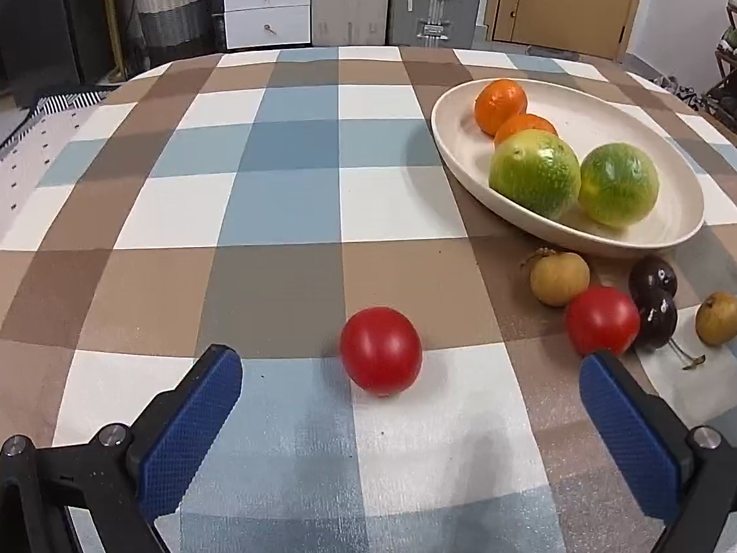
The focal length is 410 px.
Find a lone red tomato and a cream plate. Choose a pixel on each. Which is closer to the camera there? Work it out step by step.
Lone red tomato: pixel (380, 351), depth: about 13.1 cm
Cream plate: pixel (671, 148), depth: about 26.5 cm
Depths: 13.1 < 26.5
Answer: lone red tomato
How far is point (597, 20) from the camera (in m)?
1.937
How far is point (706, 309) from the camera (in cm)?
16.2
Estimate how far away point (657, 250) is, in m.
0.181
